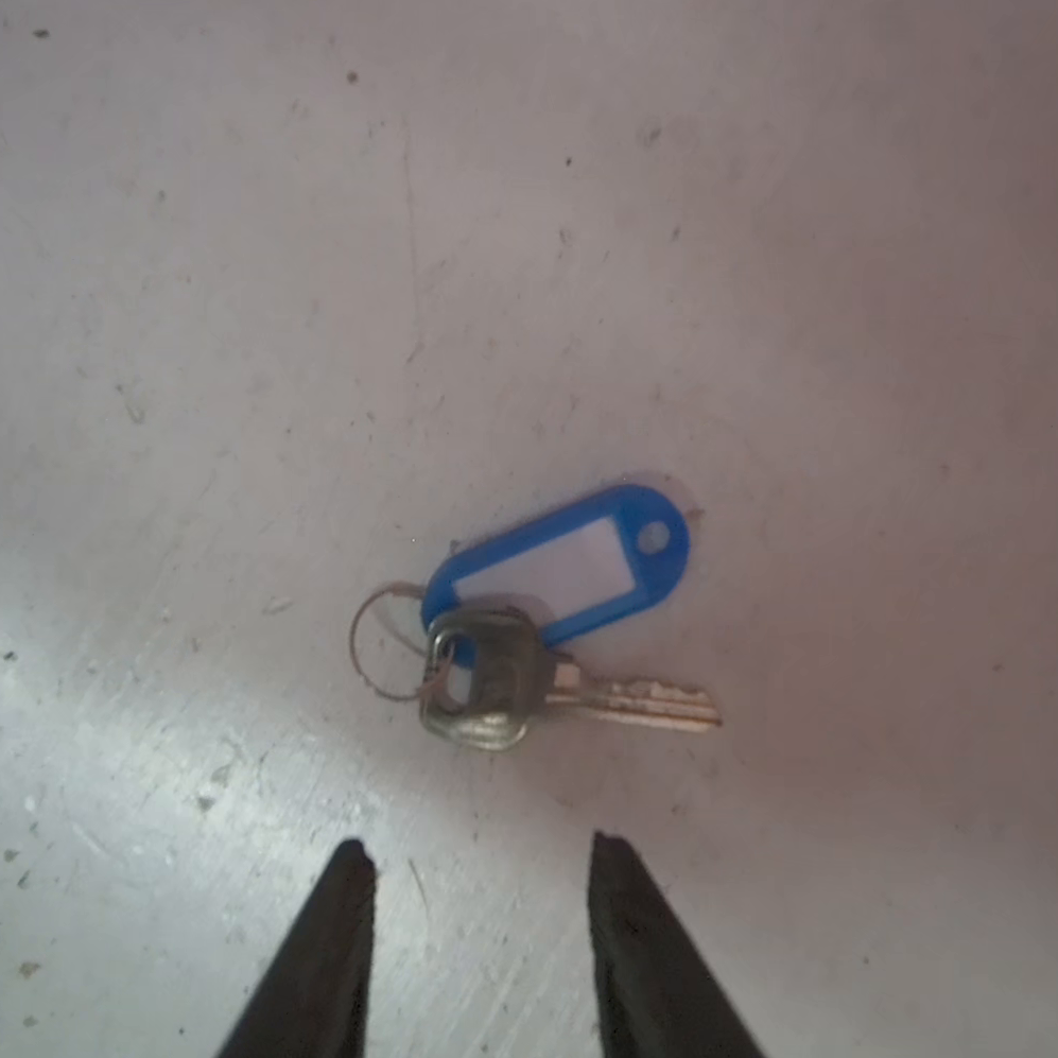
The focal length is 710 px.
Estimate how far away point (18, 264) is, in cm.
12.9
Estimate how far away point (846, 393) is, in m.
0.127
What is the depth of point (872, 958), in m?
0.131
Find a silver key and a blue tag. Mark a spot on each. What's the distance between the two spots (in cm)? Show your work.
Silver key: pixel (523, 677), depth ≈ 12.7 cm
Blue tag: pixel (587, 567), depth ≈ 12.8 cm
Gap across the image ≈ 2.2 cm
Depth gap = 12.8 − 12.7 = 0.1 cm
Total distance = √(gap across the image² + depth gap²) = √(2.2² + 0.1²) = 2.2 cm
